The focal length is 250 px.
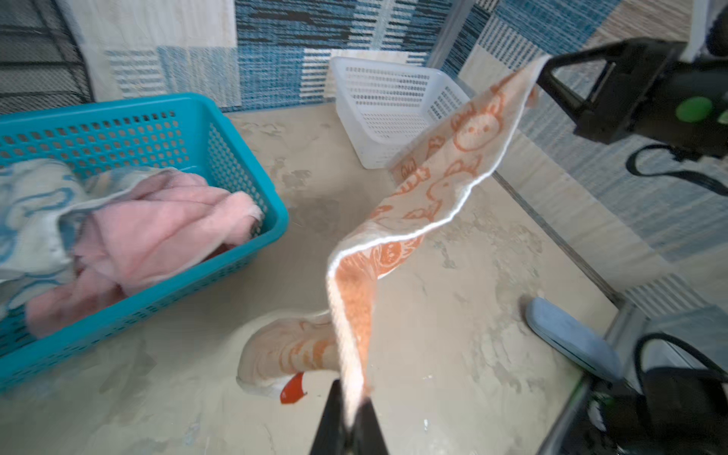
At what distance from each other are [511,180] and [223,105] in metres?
0.739

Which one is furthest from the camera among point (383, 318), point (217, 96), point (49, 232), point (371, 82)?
point (371, 82)

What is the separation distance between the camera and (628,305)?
0.553 m

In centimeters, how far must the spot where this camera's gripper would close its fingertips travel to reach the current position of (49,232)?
23.4

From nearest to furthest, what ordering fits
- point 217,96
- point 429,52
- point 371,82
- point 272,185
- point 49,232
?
point 49,232, point 272,185, point 217,96, point 371,82, point 429,52

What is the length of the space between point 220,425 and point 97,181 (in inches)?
12.02

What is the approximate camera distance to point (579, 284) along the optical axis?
1.790 feet

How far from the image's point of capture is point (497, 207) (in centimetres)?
61.0

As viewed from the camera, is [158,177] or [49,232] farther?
[158,177]

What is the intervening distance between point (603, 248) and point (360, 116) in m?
0.612

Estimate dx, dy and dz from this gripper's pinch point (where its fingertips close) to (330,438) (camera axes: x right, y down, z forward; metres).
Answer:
(-0.004, 0.000, -0.031)

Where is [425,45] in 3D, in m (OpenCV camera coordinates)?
(0.218, -0.463, 0.725)

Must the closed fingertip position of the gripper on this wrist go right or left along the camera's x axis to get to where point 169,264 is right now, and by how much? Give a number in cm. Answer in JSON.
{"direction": "left", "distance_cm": 18.2}

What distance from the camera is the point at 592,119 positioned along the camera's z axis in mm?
214

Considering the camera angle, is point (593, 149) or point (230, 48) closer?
point (230, 48)

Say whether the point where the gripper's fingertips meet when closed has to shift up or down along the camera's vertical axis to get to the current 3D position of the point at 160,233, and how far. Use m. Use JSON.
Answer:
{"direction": "up", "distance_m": 0.036}

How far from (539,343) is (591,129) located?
1.197 feet

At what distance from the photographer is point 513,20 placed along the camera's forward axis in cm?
59.2

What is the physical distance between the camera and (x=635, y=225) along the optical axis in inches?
20.44

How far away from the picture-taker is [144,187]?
333 millimetres

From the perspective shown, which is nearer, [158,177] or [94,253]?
[94,253]

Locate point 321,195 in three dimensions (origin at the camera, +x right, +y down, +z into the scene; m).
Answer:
(-0.052, -0.042, 0.475)

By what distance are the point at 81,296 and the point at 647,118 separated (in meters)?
0.542

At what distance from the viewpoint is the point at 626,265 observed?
549mm

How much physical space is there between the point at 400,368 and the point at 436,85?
2.149ft

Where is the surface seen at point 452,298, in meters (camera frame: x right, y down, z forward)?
(0.175, 0.127, 0.434)

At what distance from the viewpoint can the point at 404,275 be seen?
1.419ft
